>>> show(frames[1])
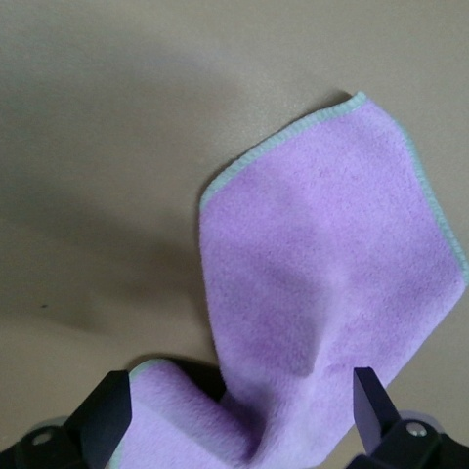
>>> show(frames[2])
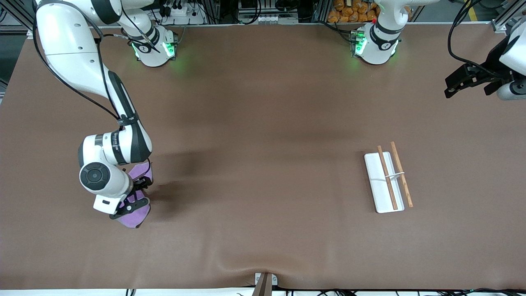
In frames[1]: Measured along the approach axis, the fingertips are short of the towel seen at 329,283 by 0.026 m.
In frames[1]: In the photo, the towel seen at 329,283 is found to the right of the gripper.
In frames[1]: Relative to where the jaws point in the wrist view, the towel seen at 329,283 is 0.033 m up.
